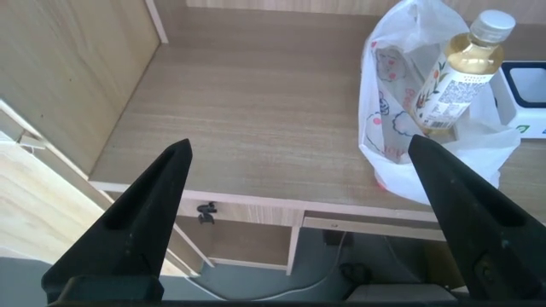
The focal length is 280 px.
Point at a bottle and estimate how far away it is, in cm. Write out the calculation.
Location: (471, 59)
Edges: (440, 53), (483, 86)
Size in the image = √((483 - 440)² + (86 - 53)²) = 54 px
Actual size ≈ 6.6 cm
Depth = focal length · actual size / size in the image = 280 · 6.6 / 54 = 34.2 cm
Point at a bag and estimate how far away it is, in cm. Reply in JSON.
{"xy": [415, 28], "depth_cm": 47.4}
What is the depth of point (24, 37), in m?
0.282
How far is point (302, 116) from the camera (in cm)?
45.3
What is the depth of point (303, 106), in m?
0.465
